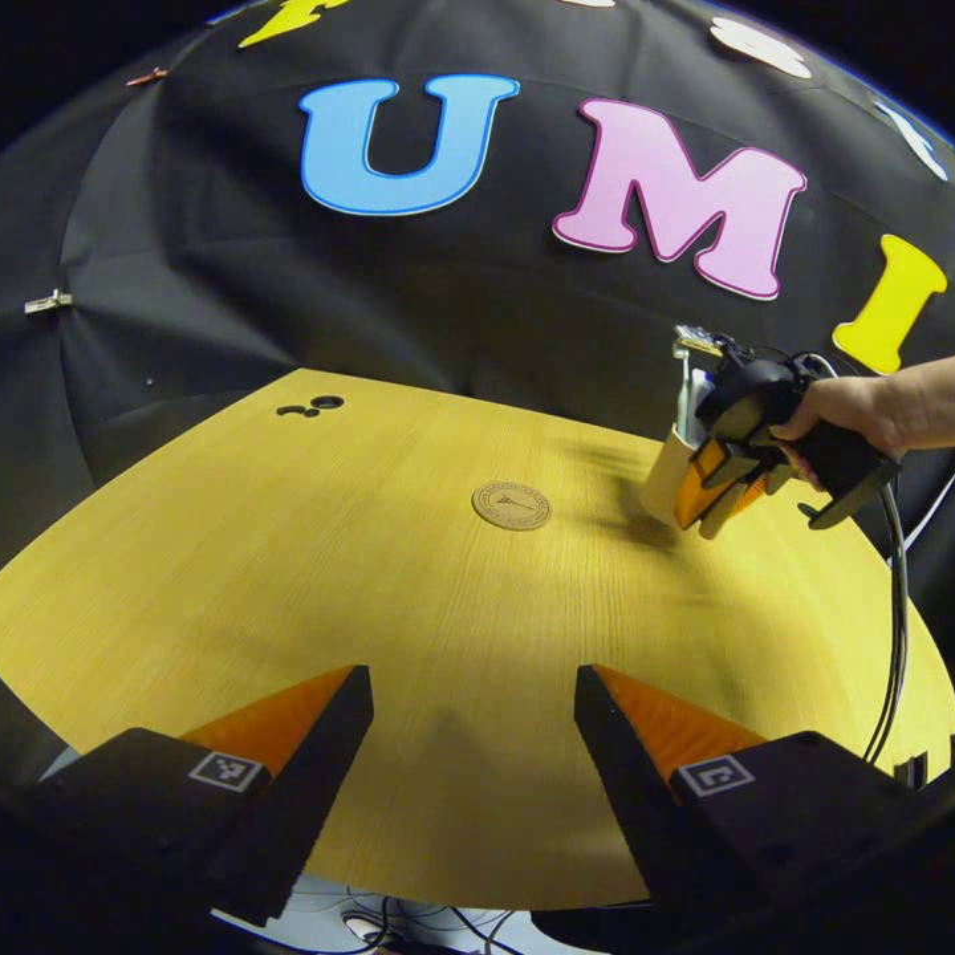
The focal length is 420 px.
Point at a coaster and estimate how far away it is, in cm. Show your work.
Position in the image: (511, 506)
Opposite edges: (472, 506), (551, 506)
Size in pixels = 551 - 472 = 79 px
Real size ~ 9.1 cm
Depth = focal length * real size / size in pixels = 420 * 9.1 / 79 = 48.4 cm
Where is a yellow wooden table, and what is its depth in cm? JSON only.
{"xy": [376, 622], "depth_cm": 30.3}
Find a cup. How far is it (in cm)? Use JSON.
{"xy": [666, 476], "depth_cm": 43.2}
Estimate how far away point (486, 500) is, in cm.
47.6
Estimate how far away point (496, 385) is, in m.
0.691
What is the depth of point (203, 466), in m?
0.435
